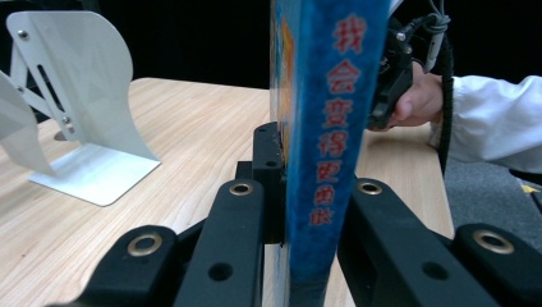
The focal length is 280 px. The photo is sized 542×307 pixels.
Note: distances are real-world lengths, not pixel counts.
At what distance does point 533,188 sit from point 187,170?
156.0 centimetres

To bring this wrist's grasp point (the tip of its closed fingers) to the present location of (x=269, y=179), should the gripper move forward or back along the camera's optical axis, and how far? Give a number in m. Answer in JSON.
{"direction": "back", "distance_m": 0.024}

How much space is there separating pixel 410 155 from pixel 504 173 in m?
1.366

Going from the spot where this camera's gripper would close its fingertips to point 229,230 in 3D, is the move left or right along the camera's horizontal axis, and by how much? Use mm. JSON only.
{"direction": "left", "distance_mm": 19}

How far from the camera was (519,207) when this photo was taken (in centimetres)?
114.4

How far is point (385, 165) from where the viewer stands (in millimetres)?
335

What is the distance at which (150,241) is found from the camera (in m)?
0.061

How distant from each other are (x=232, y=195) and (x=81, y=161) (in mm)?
364

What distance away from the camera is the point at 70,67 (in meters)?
0.320

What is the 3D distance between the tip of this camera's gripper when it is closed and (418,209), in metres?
0.219

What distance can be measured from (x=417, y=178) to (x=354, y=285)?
0.915 ft

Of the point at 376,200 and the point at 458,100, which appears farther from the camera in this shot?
the point at 458,100

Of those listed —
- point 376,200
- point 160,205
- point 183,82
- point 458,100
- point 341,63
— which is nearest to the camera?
point 341,63

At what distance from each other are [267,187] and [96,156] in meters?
0.357

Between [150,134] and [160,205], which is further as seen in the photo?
[150,134]

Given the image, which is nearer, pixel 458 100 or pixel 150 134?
pixel 458 100

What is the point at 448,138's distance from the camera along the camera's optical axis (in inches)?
13.32

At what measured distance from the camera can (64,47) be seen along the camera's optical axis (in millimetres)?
308

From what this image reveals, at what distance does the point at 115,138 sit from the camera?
1.181 ft

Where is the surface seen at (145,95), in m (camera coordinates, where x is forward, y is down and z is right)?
(0.541, -0.114, -0.247)

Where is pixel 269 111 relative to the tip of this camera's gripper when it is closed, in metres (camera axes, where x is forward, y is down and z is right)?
(0.350, -0.071, -0.013)

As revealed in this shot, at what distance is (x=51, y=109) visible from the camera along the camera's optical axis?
0.347 metres

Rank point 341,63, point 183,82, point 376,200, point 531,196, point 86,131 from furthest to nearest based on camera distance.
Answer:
point 531,196
point 183,82
point 86,131
point 376,200
point 341,63

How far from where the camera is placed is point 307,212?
6.2cm

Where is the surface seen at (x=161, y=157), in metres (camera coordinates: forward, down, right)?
(0.360, 0.006, -0.142)

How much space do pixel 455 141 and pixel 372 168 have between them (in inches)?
4.66

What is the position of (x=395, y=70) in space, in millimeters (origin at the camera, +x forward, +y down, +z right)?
(255, -76, 115)
